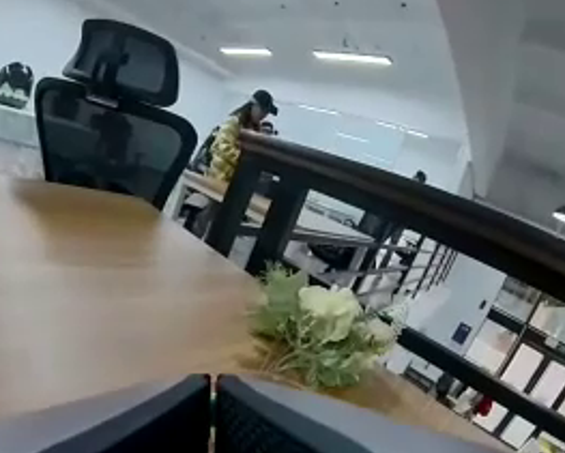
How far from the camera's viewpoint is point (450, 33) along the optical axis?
190.4cm

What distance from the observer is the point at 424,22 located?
426.2 centimetres

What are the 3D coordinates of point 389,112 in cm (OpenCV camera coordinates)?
(190.7, -196.4, 549.4)

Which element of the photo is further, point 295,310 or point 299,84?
point 299,84

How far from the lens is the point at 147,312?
1.106ft

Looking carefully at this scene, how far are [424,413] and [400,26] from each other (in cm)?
570.7

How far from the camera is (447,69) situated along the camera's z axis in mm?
4891

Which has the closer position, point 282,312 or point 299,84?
point 282,312

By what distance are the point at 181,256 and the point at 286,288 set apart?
23.0 cm

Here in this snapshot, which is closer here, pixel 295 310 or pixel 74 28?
pixel 295 310

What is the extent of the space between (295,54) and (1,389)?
672.5 centimetres

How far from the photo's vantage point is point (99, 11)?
14.851 ft

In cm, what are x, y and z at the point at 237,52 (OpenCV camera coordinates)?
(-77.7, -335.0, 573.4)

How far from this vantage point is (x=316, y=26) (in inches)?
212.13

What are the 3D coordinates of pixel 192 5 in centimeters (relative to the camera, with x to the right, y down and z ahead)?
(-155.3, -419.6, 522.4)

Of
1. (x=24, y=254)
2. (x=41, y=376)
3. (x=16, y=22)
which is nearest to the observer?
(x=41, y=376)

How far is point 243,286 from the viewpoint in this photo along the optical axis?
1.771ft

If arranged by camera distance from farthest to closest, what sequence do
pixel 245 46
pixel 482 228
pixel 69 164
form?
pixel 245 46
pixel 69 164
pixel 482 228

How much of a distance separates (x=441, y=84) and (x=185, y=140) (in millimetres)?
5709

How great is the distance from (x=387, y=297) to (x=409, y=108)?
371.5 cm

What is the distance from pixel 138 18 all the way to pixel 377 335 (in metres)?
6.55

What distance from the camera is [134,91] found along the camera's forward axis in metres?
0.75

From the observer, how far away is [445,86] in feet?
16.90
